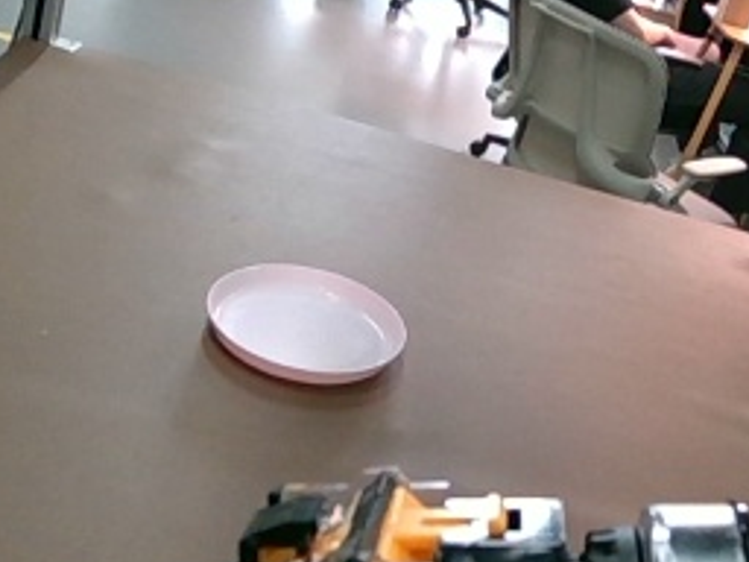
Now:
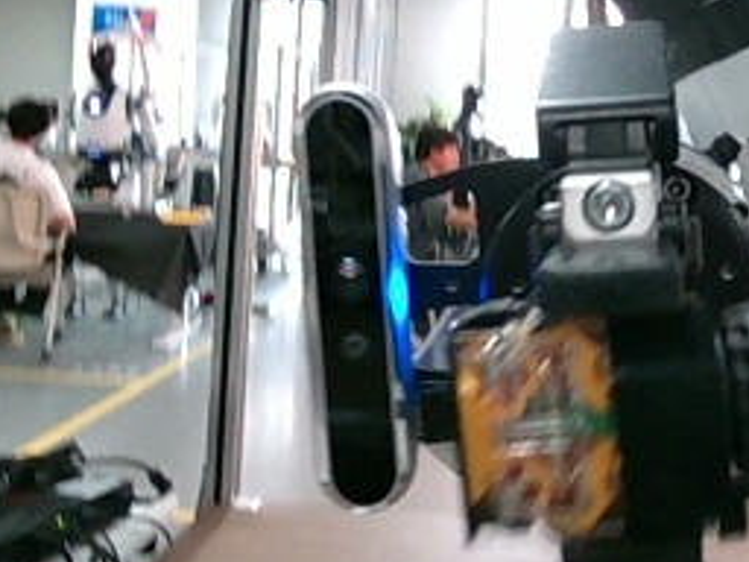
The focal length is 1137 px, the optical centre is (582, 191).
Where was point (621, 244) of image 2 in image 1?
moved
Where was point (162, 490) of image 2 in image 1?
out of view
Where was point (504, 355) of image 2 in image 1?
moved
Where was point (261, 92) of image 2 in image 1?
out of view
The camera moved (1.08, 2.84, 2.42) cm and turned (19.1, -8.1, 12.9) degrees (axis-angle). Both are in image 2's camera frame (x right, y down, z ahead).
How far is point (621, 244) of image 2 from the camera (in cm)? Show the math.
In image 1: it moved, so can't triangulate
Depth by eye ≈ 23.5 cm
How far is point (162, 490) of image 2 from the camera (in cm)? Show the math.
In image 1: out of view, so can't triangulate
Depth by eye ≈ 147.4 cm
